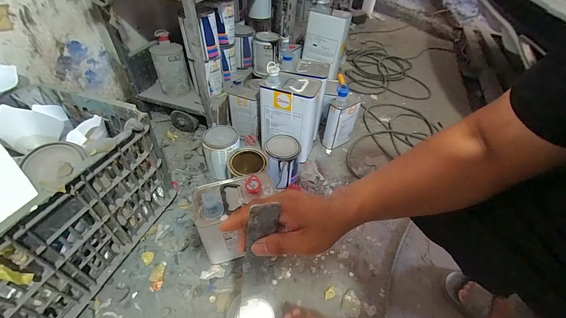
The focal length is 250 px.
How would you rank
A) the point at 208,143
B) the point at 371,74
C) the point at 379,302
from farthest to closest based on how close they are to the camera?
1. the point at 371,74
2. the point at 208,143
3. the point at 379,302

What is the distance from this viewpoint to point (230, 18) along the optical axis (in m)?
0.836

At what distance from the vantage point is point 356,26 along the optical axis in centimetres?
188.3

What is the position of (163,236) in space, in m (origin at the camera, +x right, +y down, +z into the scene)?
(-0.295, 0.193, 0.622)

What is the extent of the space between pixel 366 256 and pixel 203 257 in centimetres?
39.3

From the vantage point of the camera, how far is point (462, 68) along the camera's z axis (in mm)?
1519

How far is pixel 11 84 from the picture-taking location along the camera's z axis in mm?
575

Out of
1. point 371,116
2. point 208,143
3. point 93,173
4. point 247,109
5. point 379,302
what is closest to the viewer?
point 93,173

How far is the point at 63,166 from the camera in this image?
0.395 m

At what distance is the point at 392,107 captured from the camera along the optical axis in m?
1.150

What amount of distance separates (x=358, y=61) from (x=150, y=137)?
4.133 ft

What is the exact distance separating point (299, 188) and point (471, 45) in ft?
5.973

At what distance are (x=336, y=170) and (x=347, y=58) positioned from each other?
86.0 cm

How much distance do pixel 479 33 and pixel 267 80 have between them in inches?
82.06

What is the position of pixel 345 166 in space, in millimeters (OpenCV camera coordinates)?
(215, 24, 863)

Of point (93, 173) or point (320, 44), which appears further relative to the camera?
point (320, 44)

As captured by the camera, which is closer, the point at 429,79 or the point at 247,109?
the point at 247,109

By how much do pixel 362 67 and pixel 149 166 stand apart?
1222 mm

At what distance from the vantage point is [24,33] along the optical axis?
59.7cm

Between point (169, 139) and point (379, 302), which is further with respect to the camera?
point (169, 139)

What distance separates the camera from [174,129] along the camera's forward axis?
94.1cm

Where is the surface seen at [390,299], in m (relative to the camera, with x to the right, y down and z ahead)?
(0.236, 0.308, 0.550)

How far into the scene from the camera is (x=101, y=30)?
0.752 metres
